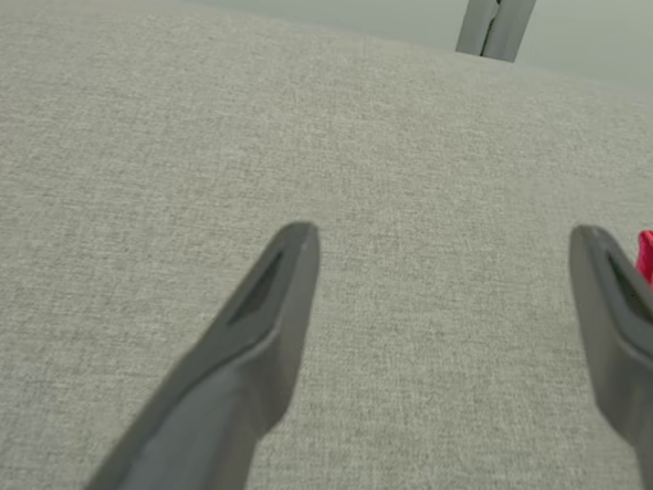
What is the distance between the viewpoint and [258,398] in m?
0.081

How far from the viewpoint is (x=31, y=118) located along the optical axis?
27.6 centimetres

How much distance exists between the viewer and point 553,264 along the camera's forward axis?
0.809 ft

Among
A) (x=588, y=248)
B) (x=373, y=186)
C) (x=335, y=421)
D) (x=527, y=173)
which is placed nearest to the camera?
(x=588, y=248)

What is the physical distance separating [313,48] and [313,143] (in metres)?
0.116

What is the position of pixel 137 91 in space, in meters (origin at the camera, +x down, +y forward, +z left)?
(-0.072, 0.302, 0.086)

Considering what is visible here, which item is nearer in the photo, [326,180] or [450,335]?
[450,335]

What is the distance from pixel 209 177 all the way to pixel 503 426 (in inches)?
5.84

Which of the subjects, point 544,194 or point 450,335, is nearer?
point 450,335

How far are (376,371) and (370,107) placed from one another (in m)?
0.164

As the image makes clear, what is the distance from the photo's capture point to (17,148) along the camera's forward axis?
261 mm

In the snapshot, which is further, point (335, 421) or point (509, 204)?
point (509, 204)

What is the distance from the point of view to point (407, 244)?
24.6 centimetres

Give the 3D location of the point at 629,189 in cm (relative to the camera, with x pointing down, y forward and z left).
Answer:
(-2.8, 29.7, -15.4)

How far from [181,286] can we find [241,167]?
0.069 metres

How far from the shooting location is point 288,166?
273 millimetres

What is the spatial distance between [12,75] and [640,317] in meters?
0.300

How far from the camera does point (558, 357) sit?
0.213m

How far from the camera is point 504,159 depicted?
30.1cm

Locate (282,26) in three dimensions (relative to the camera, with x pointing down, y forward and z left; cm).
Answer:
(-14.1, 40.2, 2.7)

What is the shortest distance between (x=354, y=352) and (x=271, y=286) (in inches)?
4.79

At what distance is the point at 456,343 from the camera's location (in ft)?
0.703

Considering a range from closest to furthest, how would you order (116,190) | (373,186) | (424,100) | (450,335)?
(450,335) → (116,190) → (373,186) → (424,100)
